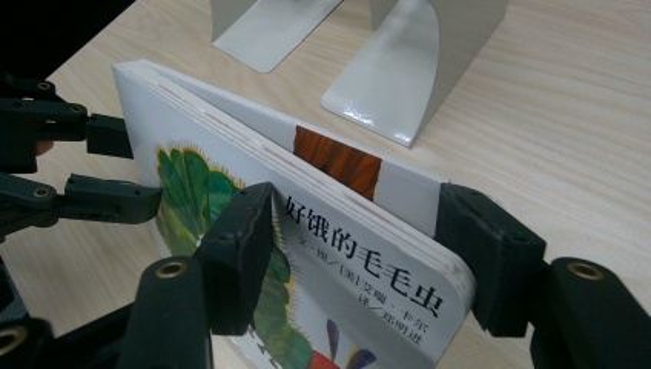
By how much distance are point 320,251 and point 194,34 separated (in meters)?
0.335

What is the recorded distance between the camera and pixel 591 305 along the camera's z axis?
56 millimetres

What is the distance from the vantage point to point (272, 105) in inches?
10.81

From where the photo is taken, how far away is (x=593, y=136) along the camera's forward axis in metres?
0.201

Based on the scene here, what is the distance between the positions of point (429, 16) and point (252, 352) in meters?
0.278

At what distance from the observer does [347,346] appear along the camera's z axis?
0.314 feet

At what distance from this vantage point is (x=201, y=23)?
34.9cm

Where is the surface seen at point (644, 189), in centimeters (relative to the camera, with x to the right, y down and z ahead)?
(17.5, 0.3, 18.2)

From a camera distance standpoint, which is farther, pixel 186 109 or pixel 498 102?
pixel 498 102

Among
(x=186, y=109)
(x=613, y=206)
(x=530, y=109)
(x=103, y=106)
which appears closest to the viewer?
(x=186, y=109)

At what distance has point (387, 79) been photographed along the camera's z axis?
0.256 m

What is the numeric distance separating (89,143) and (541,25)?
0.312 m

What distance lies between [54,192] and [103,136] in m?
0.050

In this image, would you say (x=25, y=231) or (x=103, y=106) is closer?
(x=25, y=231)

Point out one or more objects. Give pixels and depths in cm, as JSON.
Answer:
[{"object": "book", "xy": [307, 231], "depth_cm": 9.1}]

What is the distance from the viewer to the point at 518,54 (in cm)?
23.8

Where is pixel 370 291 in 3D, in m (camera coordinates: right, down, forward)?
(0.011, 0.027, 0.083)

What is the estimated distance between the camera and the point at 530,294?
69 millimetres
